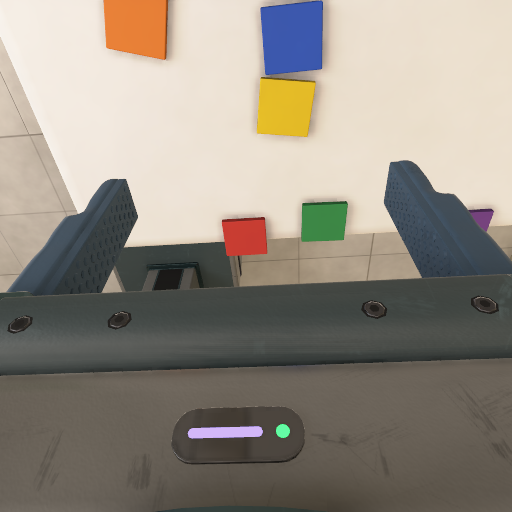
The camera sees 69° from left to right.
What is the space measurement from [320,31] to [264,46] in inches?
1.64

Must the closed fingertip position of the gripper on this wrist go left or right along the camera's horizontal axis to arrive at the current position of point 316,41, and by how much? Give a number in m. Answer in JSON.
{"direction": "right", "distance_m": 0.044}

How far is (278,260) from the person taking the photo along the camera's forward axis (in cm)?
156.6

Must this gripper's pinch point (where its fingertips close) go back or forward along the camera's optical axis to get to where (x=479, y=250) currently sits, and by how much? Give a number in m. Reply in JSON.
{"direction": "back", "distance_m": 0.060}

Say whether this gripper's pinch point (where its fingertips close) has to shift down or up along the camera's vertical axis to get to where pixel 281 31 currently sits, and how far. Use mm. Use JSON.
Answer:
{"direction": "up", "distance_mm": 135}

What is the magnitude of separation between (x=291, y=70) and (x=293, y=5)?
0.042m

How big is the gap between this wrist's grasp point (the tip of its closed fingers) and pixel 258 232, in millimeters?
218

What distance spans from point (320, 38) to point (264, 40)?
0.041 metres

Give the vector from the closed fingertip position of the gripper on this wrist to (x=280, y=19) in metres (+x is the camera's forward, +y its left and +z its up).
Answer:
(0.103, -0.017, 0.141)

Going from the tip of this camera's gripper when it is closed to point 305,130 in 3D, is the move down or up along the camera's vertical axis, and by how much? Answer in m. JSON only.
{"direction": "up", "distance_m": 0.078}

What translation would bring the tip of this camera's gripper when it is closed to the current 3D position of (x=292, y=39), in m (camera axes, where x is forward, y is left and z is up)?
(0.111, -0.026, 0.131)

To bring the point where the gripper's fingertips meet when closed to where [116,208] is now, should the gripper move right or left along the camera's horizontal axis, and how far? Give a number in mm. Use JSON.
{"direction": "left", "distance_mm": 56}

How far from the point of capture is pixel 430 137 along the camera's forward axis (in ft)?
1.057

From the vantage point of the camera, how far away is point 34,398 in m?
0.061

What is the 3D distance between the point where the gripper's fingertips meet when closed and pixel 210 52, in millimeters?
180

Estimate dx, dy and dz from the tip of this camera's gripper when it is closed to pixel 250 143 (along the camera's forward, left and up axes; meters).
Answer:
(0.166, 0.005, 0.071)

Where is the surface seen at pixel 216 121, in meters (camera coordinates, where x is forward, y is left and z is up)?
(0.316, 0.034, 0.115)

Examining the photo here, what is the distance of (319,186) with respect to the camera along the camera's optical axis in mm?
353

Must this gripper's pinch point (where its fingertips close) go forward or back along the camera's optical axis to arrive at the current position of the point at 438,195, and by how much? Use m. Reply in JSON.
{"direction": "back", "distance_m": 0.035}

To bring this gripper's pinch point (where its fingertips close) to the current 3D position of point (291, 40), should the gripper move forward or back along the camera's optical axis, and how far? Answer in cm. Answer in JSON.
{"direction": "forward", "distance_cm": 11.1}
